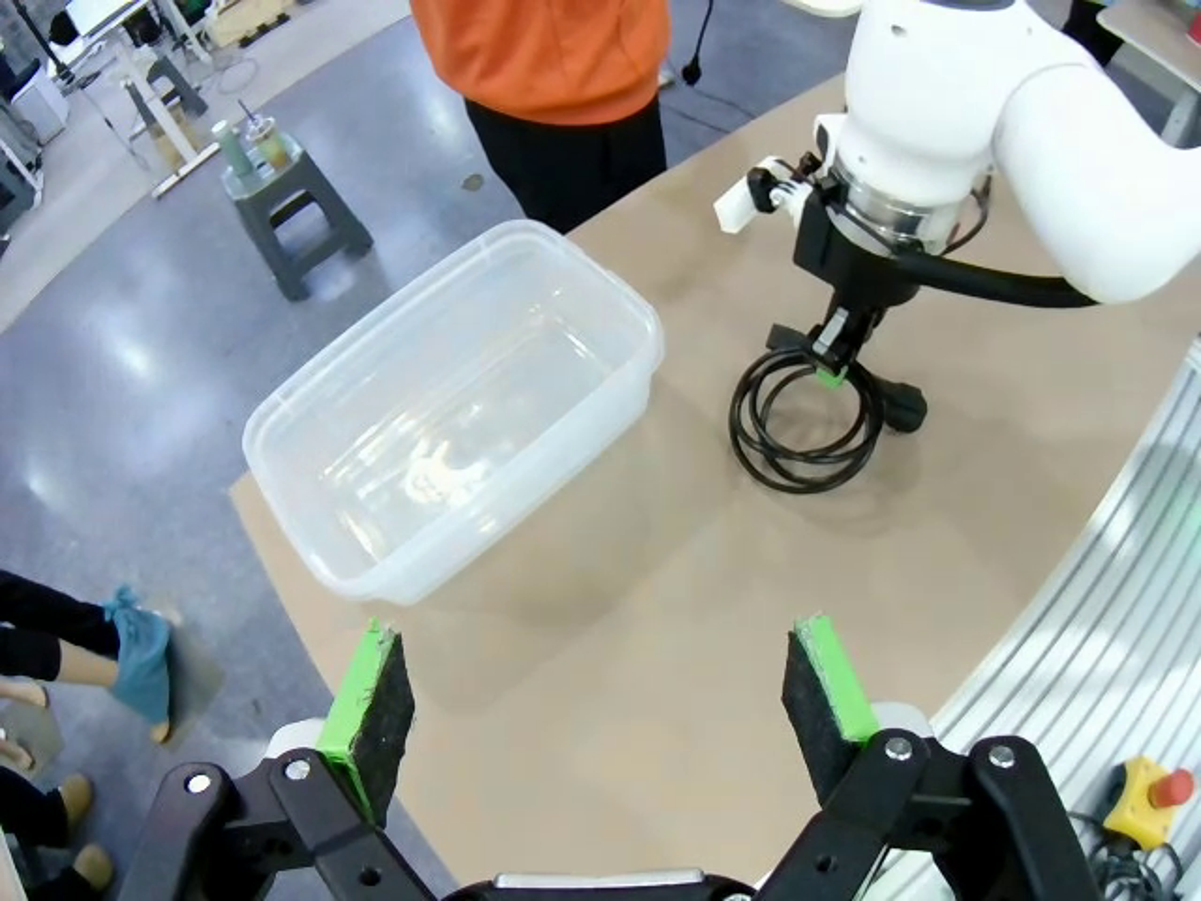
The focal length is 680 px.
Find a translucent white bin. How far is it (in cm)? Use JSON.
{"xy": [485, 383], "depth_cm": 64.6}
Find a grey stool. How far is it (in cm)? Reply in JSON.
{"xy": [269, 198], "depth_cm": 167.4}
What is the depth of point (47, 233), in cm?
260.9
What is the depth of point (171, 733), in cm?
141.2
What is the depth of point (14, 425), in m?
2.012
